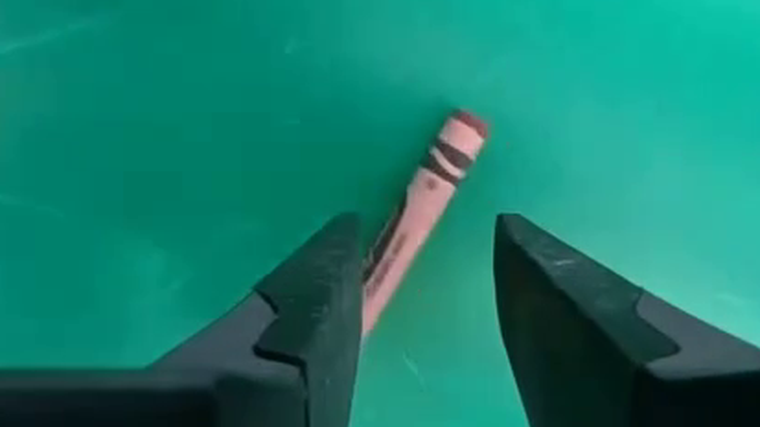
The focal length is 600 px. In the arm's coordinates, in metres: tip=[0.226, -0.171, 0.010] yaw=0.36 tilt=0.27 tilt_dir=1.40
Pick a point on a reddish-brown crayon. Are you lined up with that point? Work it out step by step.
Reddish-brown crayon: pixel (426, 188)
Spot straight below the gripper: (427, 225)
Error right in the image ≈ -0.001 m
Error up in the image ≈ 0.008 m
Image right, in the arm's axes = (cos(yaw), sin(yaw)) = (cos(0.36), sin(0.36)) = (0.936, 0.352)
Image up, in the arm's axes = (-sin(yaw), cos(yaw)) = (-0.352, 0.936)
Move = error right × image right + error up × image up = -0.001 × (0.936, 0.352) + 0.008 × (-0.352, 0.936) = (-0.004, 0.007) m
New position = tip + move = (0.226, -0.171) + (-0.004, 0.007) = (0.222, -0.164) m
Distance to move = √((-0.004)² + 0.007²) = 0.008 m
Lined up (within 0.02 m)? 0.008 < 0.02, so yes
